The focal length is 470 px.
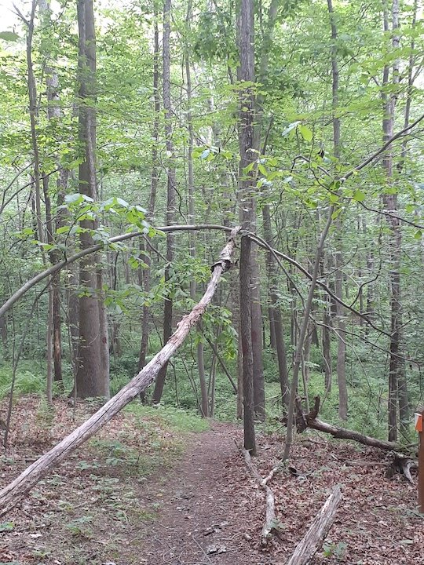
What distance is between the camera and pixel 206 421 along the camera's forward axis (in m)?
14.1

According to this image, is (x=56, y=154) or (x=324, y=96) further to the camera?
(x=324, y=96)

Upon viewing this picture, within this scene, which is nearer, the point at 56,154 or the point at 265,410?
the point at 56,154

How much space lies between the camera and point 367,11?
12.4m

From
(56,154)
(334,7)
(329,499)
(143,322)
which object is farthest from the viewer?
(143,322)

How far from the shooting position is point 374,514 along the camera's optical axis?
5672 mm

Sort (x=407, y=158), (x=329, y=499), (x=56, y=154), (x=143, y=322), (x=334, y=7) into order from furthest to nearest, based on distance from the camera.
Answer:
(x=143, y=322) > (x=334, y=7) > (x=56, y=154) > (x=407, y=158) > (x=329, y=499)

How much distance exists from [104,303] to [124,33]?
31.2 ft

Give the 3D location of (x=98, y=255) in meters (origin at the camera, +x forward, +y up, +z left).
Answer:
(10.22, 0.59, 2.45)

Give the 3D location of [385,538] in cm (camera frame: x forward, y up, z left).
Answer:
(499, -271, -184)

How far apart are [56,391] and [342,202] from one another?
9.68m

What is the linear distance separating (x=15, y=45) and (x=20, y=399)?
10.8 meters

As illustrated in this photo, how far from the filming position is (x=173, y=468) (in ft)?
26.1

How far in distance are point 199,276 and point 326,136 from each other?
8000 millimetres

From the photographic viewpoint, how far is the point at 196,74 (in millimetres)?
20844

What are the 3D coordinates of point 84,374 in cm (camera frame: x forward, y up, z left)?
(1208, -236, 326)

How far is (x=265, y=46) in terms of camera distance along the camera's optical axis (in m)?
10.9

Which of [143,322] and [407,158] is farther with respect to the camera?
[143,322]

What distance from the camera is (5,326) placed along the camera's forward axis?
2284cm

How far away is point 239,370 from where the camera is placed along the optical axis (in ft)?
48.3

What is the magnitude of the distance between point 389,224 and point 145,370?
24.0 ft

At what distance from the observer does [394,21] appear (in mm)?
10602

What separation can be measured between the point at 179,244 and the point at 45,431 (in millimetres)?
11625
